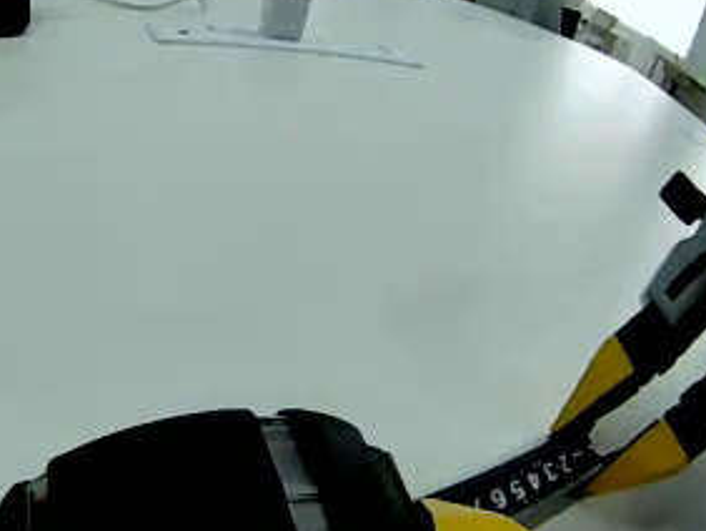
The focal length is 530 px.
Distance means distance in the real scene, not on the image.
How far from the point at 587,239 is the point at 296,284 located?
24.8 centimetres

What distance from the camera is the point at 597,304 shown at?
0.310 metres

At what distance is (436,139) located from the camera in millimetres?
409

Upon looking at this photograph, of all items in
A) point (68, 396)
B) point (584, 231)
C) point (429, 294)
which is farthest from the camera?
point (584, 231)

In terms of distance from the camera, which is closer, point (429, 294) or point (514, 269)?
point (429, 294)

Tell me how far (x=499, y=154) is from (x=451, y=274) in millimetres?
196

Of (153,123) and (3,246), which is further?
(153,123)

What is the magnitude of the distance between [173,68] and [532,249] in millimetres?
286

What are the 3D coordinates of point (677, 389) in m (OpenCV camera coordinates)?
(0.204, 0.073, 0.277)

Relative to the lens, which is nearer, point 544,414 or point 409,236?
point 544,414

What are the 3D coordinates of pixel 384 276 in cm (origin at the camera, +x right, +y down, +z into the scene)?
(1.5, 0.5, 25.8)

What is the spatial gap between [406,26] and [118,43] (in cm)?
45.1

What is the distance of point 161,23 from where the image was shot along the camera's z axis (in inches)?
17.25

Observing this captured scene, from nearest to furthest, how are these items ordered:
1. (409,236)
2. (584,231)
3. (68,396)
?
(68,396)
(409,236)
(584,231)

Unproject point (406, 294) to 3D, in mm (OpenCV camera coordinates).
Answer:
(26, 14, 254)

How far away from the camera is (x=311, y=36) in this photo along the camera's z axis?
0.526 m

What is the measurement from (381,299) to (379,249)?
1.46 inches

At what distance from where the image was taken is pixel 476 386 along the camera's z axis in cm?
22.4

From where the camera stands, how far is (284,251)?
0.813ft

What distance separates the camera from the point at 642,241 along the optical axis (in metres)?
0.414

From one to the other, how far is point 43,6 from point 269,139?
315mm

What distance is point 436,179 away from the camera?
35.6 centimetres

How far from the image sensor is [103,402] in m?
0.159
